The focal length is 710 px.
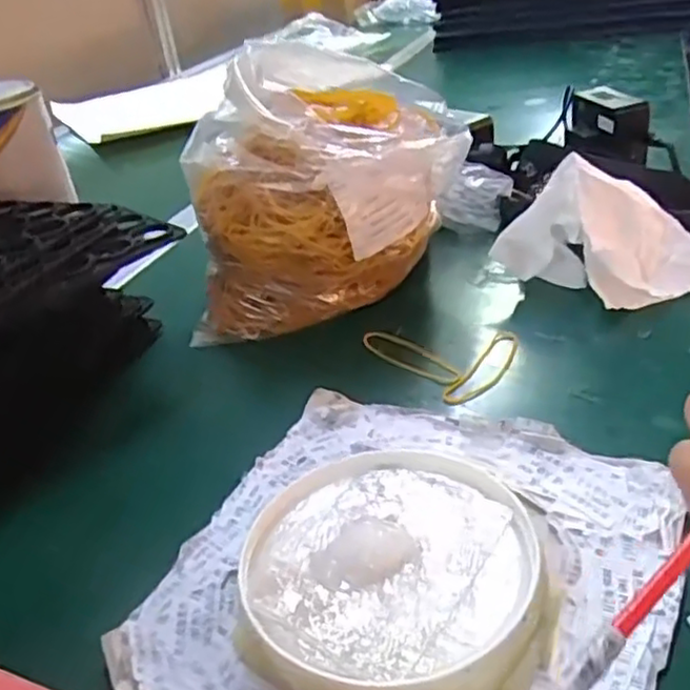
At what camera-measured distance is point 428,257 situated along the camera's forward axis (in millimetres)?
544

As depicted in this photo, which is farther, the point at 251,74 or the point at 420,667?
the point at 251,74

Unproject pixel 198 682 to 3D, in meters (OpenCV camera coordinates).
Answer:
(-0.055, 0.126, 0.266)

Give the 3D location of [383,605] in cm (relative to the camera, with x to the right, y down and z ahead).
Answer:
(1.5, 10.0, 27.1)

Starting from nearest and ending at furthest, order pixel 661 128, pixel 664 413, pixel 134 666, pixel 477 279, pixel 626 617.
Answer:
1. pixel 626 617
2. pixel 134 666
3. pixel 664 413
4. pixel 477 279
5. pixel 661 128

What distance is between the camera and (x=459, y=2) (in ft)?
4.03

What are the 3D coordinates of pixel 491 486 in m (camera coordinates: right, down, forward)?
(0.065, 0.062, 0.313)

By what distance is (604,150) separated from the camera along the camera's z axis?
598mm

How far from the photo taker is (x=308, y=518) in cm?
31.5

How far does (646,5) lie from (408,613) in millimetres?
1197

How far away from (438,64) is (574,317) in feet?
3.01

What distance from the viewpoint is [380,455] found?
1.112 ft

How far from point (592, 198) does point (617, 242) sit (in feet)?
0.11

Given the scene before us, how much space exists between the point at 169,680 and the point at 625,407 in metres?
0.26

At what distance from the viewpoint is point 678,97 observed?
0.83 meters

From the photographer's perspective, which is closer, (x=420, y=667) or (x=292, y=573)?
(x=420, y=667)

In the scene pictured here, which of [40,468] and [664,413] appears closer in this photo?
[664,413]

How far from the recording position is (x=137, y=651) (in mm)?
278

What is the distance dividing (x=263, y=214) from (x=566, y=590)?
280mm

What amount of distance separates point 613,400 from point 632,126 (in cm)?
31.4

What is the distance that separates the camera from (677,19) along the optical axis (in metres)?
1.13

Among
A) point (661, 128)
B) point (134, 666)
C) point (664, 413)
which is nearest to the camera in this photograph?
point (134, 666)

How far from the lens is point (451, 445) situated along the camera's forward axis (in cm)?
36.1
